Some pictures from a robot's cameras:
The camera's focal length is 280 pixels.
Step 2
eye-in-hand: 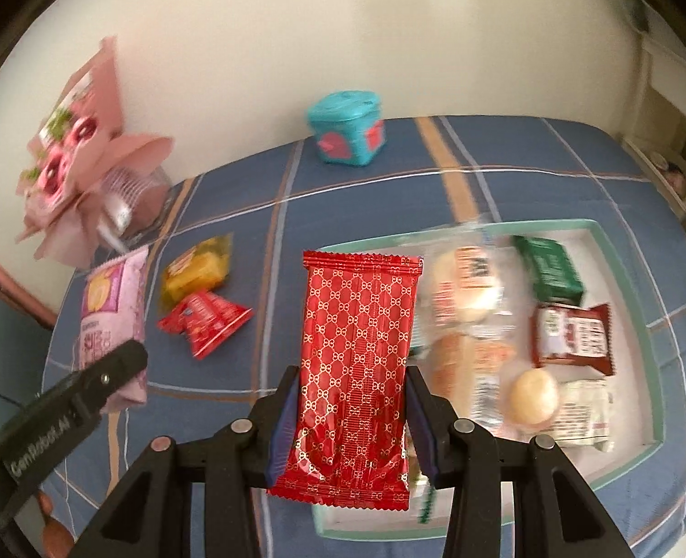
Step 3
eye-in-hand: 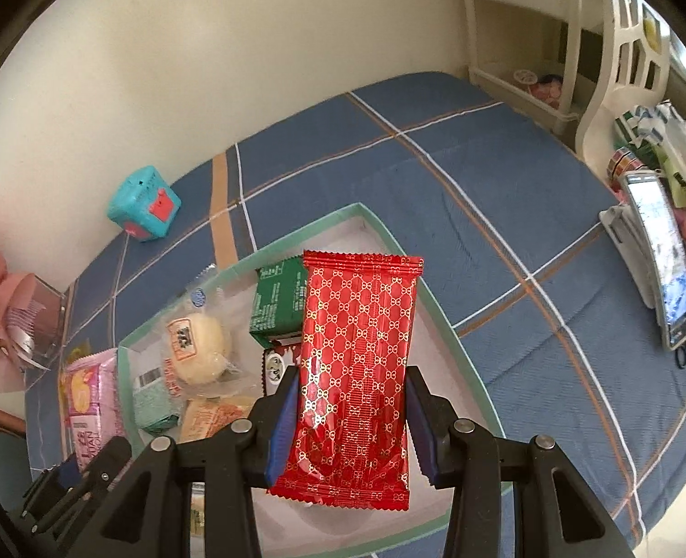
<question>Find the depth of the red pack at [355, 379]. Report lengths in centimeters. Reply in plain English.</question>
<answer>The z-distance from the camera to the red pack at [355, 379] is 11.0 cm.</answer>
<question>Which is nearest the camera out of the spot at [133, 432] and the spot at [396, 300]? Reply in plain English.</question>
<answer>In this photo, of the spot at [133, 432] and the spot at [396, 300], the one closer to the camera is the spot at [396, 300].</answer>
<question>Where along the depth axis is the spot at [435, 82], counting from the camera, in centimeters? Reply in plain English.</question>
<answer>From the lens, the spot at [435, 82] is about 36.5 cm away.</answer>
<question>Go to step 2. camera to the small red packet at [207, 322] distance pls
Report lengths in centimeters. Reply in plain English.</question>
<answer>In camera coordinates, the small red packet at [207, 322] has a depth of 23.0 cm.</answer>
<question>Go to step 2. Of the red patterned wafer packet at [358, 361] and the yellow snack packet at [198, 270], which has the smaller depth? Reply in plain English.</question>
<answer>Checking the red patterned wafer packet at [358, 361] against the yellow snack packet at [198, 270], the one with less depth is the red patterned wafer packet.</answer>
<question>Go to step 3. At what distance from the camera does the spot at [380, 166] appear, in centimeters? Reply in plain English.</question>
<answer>The z-distance from the camera to the spot at [380, 166] is 27.8 cm.</answer>
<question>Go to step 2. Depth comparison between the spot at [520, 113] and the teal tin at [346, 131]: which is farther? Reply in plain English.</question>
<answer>Measured from the camera, the farther of the spot at [520, 113] and the teal tin at [346, 131] is the spot at [520, 113].</answer>
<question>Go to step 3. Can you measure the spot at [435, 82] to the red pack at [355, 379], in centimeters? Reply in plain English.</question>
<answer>The direct distance between the spot at [435, 82] and the red pack at [355, 379] works out to 47.5 cm.</answer>
